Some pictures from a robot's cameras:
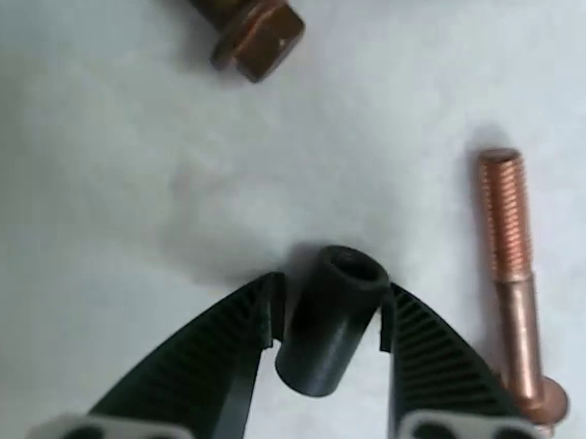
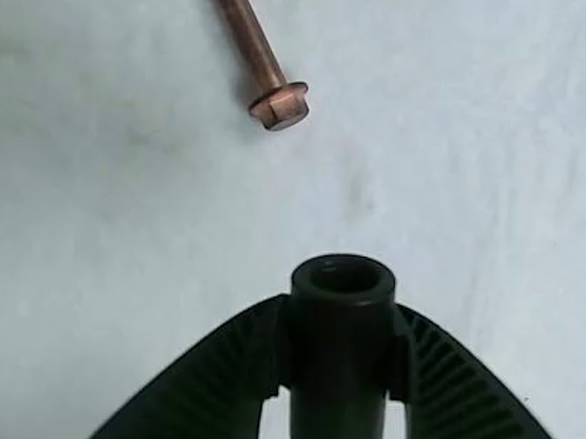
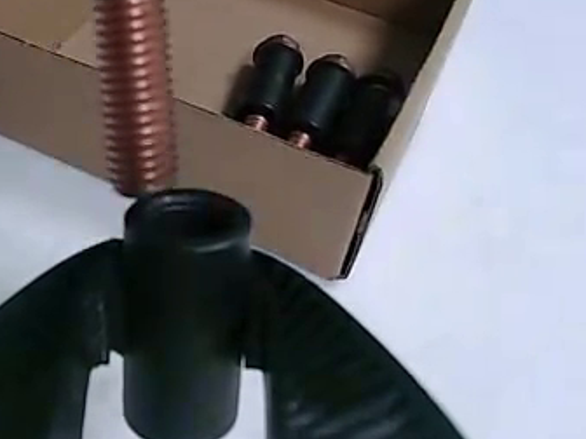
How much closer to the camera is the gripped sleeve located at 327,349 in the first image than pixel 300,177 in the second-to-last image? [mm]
90 millimetres
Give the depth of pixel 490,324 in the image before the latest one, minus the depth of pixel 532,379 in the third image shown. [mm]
-38 millimetres
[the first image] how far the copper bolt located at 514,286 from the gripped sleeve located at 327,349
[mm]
49 millimetres
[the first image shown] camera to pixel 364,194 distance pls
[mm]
114 millimetres
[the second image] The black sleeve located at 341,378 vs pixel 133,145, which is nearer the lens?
The black sleeve located at 341,378
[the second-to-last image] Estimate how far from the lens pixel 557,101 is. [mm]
218 millimetres
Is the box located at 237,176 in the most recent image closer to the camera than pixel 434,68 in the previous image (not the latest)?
No
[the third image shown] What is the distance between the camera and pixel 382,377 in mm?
104 millimetres
